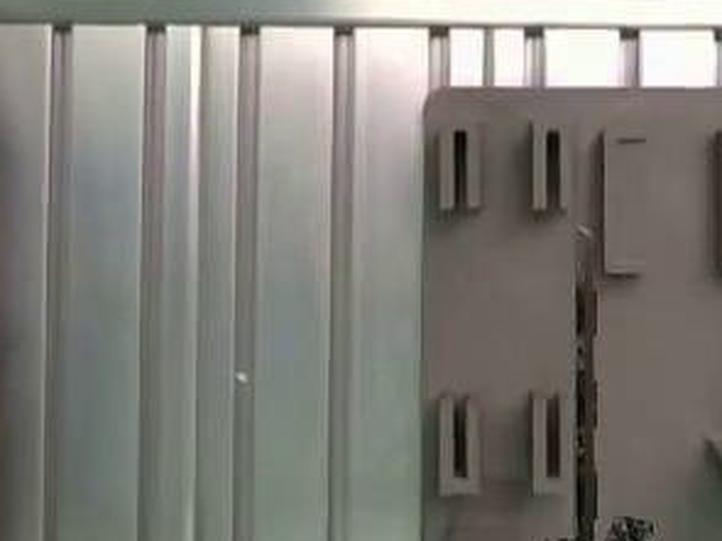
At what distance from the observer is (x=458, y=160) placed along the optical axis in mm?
379

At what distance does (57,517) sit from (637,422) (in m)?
0.24

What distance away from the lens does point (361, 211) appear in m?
0.41

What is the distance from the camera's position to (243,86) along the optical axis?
412 millimetres

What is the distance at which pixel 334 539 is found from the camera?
1.379 ft

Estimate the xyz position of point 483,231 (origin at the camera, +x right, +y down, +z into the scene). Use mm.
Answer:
(50, -16, 393)

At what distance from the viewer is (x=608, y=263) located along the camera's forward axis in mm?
373

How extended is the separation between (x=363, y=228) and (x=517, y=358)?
0.08 meters

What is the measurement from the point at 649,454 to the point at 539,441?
0.05 meters

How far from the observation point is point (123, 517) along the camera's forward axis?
1.425ft

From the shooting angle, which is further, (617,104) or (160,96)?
(160,96)

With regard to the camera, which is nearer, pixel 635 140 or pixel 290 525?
pixel 635 140

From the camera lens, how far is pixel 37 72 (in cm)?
42.3

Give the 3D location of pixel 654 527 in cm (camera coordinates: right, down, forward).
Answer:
(12.0, 10.5, 39.3)

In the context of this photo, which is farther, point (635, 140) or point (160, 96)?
point (160, 96)

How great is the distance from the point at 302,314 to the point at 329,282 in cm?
1.7

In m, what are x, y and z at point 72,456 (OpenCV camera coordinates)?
(-0.117, 0.076, 0.435)

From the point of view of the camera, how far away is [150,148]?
16.51 inches

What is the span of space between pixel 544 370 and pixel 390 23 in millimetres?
156

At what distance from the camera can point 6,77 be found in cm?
42.5

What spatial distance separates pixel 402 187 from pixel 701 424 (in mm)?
156
